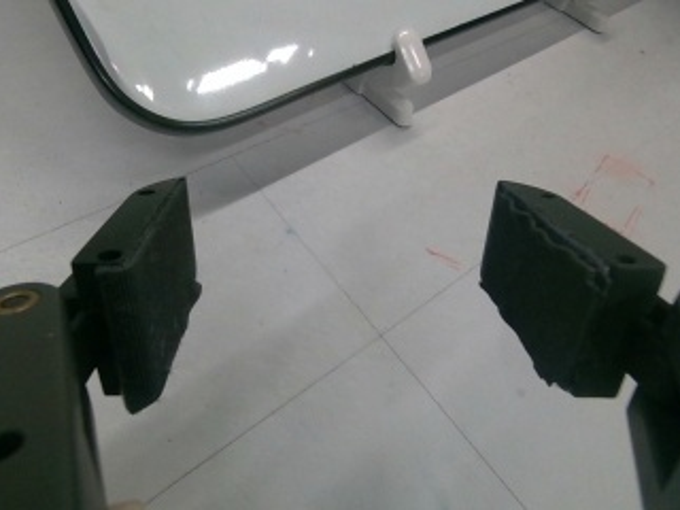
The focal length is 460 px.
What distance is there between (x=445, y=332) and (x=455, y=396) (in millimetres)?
21

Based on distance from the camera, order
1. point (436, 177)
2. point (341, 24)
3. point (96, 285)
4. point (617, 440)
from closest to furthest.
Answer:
point (96, 285) → point (617, 440) → point (341, 24) → point (436, 177)

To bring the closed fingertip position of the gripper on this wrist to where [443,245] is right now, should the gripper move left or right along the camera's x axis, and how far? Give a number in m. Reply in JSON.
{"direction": "right", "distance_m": 0.041}

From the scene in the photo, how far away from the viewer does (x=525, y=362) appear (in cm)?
15.6

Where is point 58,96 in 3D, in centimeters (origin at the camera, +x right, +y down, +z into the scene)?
(-11.9, -6.7, 18.6)

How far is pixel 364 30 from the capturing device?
0.584 ft

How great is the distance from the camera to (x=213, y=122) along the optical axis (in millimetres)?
148

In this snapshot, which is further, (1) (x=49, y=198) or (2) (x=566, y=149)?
(2) (x=566, y=149)

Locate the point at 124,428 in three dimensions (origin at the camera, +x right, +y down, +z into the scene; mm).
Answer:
(-59, 47, 121)

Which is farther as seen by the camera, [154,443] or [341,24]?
[341,24]

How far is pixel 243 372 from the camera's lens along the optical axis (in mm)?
136

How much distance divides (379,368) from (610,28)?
0.281 meters

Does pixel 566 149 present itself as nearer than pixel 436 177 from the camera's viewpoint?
No

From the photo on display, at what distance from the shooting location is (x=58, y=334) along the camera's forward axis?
64 millimetres

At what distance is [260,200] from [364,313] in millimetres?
59

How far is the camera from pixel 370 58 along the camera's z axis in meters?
0.180

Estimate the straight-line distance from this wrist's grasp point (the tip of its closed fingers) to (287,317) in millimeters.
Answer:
50

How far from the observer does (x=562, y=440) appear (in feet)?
0.470

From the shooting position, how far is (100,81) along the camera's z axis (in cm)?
12.9

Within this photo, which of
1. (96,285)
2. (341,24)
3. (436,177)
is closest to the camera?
(96,285)

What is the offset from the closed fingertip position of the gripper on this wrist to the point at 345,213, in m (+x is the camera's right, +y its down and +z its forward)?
(0.004, -0.011, 0.070)

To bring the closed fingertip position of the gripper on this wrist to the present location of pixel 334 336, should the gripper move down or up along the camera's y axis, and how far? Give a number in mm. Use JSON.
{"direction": "down", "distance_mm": 31}

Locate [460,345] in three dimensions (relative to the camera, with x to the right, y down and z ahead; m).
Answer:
(0.039, 0.030, 0.155)

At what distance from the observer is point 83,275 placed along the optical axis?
73mm

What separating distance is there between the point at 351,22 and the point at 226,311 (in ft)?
0.385

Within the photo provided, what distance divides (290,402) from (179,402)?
0.031m
